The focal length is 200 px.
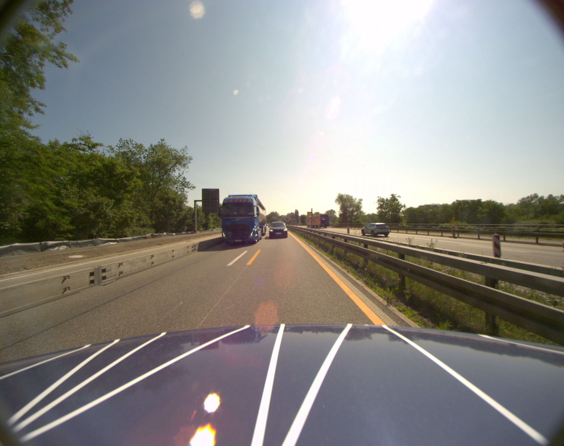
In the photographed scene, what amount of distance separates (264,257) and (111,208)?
50.5 feet

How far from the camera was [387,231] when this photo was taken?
70.2 ft

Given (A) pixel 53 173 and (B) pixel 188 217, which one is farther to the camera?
(B) pixel 188 217

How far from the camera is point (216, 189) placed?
114ft

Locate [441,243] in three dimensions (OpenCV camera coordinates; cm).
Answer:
(1302, 148, 1627)

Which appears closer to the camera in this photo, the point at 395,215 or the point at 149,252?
the point at 149,252

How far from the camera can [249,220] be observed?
1403 cm

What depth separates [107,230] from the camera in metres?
18.5

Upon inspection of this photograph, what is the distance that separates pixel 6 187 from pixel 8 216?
1656mm

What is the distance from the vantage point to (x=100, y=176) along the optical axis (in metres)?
17.9

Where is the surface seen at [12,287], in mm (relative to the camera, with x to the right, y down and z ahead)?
(-8212, 1890, 6009)

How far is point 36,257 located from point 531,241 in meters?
32.4

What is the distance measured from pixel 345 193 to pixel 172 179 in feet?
172

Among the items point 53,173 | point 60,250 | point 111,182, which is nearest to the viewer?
point 53,173

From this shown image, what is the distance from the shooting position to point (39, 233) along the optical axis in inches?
552

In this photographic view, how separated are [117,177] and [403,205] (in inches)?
1900

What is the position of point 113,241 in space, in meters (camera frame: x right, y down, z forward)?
(-14.77, 1.44, 17.22)

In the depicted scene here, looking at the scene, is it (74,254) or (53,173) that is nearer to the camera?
(74,254)

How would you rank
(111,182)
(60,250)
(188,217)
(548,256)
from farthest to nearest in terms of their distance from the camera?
(188,217), (111,182), (60,250), (548,256)

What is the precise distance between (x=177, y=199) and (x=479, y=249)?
34813 mm

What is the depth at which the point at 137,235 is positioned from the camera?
2284 cm

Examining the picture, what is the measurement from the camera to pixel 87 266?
8835 mm

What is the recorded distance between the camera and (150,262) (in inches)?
295
